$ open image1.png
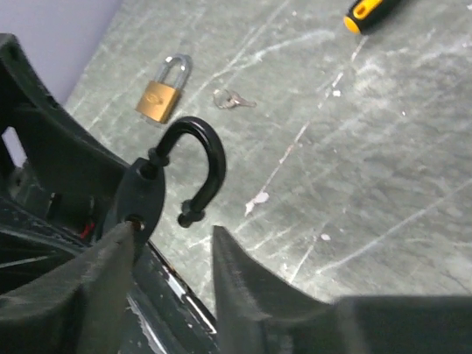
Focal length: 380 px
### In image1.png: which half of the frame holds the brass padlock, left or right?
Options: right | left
left

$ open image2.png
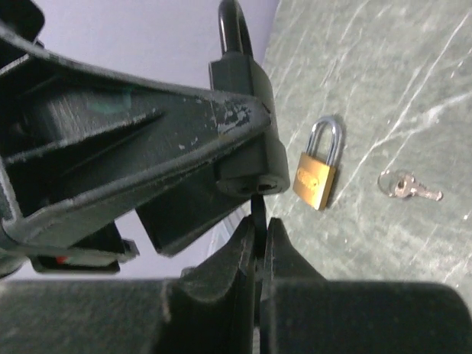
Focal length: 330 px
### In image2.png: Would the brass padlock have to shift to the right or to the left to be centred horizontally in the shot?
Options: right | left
left

